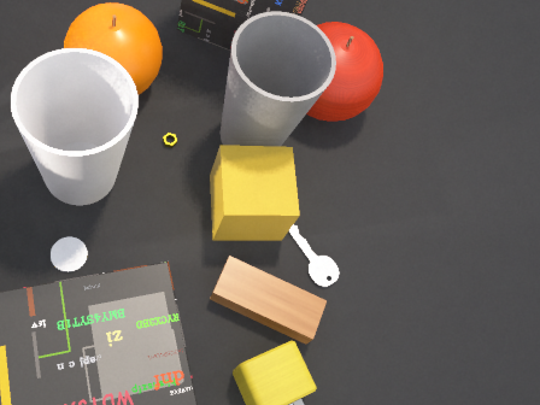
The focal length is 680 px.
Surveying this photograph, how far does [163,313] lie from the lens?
286 mm

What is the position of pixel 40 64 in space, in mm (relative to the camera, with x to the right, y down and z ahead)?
(-140, -84, 400)

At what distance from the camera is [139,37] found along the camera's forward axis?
0.468 metres

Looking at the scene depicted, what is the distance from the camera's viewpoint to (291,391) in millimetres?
431

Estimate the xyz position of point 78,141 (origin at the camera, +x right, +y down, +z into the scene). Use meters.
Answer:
(-0.142, -0.045, 0.491)

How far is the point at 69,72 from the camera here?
42.1cm

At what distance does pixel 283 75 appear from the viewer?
491 mm

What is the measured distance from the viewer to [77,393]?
267 mm

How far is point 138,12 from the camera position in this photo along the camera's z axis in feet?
1.578

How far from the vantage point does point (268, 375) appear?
1.415 feet

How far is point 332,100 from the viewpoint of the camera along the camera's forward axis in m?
0.499
